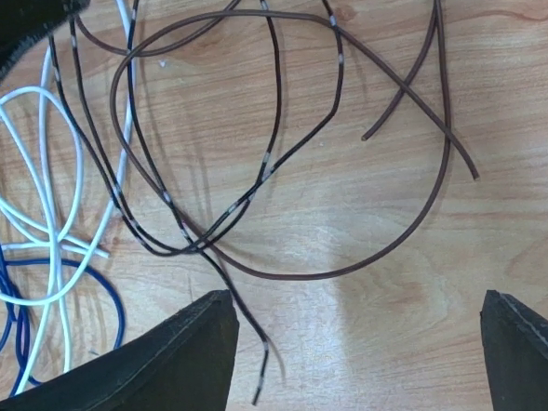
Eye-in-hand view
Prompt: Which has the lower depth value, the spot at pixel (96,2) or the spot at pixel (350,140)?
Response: spot at pixel (350,140)

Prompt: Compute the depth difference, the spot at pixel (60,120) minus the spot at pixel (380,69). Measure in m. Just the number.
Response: 0.044

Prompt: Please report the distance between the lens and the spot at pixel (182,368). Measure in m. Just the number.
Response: 0.109

